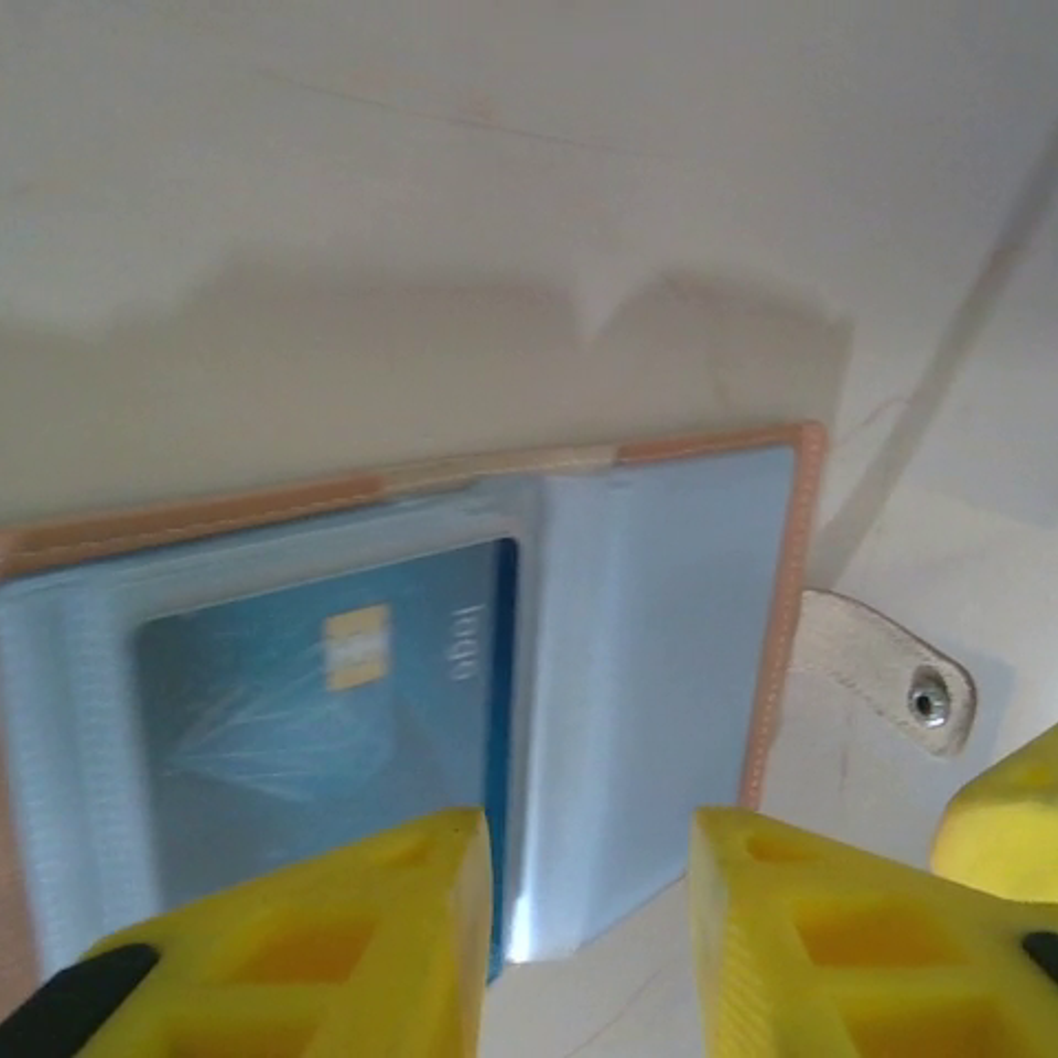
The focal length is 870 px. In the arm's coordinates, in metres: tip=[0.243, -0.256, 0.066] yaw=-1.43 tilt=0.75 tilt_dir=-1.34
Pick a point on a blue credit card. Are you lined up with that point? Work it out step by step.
Blue credit card: pixel (325, 710)
Spot straight below the gripper: (395, 703)
Gap right in the image ≈ -0.011 m
Gap up in the image ≈ 0.004 m
Image right, in the arm's axes = (cos(yaw), sin(yaw)) = (cos(-1.43), sin(-1.43)) = (0.140, -0.990)
Image up, in the arm's axes = (-sin(yaw), cos(yaw)) = (0.990, 0.140)
Move = gap right × image right + gap up × image up = -0.011 × (0.140, -0.990) + 0.004 × (0.990, 0.140) = (0.002, 0.011) m
Goal = tip + move = (0.243, -0.256) + (0.002, 0.011) = (0.245, -0.245) m
Length of the move = √(0.002² + 0.011²) = 0.011 m
Lined up (within 0.02 m)? 0.011 < 0.02, so yes
